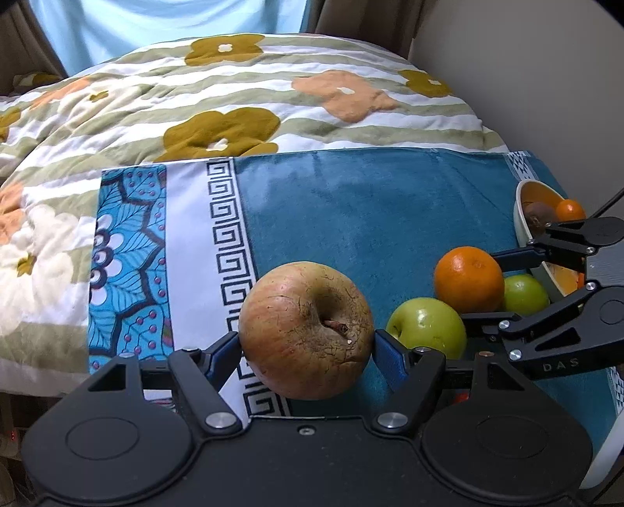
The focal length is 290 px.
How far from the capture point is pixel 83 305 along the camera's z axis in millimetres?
169

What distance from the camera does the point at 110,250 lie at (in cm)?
19.3

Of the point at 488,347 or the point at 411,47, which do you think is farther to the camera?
the point at 411,47

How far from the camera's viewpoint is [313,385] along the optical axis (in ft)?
0.396

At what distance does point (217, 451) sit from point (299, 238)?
0.612 feet

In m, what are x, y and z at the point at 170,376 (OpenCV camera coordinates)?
(-0.047, 0.036, 0.087)

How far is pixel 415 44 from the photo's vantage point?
3.457 ft

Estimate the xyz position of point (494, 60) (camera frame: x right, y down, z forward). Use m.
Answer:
(0.721, -0.809, 0.720)

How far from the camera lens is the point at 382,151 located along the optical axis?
29.7 cm

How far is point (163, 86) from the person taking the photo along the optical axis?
0.636m

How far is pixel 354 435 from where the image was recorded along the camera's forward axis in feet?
0.191

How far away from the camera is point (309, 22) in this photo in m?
1.017

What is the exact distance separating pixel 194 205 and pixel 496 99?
1179 mm

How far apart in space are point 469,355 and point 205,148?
0.578 metres

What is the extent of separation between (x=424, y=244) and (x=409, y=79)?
3.033ft

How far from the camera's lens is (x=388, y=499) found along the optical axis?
3.8 centimetres

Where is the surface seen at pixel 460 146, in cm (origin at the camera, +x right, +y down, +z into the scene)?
(41.9, -34.0, 66.5)

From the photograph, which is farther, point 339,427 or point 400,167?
point 400,167

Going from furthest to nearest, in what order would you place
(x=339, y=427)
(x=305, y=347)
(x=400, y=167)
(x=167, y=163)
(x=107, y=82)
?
(x=107, y=82), (x=400, y=167), (x=167, y=163), (x=305, y=347), (x=339, y=427)

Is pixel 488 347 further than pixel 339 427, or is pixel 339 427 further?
pixel 488 347

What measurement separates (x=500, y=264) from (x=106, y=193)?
0.349m

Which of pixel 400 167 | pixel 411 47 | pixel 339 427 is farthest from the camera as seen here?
pixel 411 47

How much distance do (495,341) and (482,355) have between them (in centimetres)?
8.4
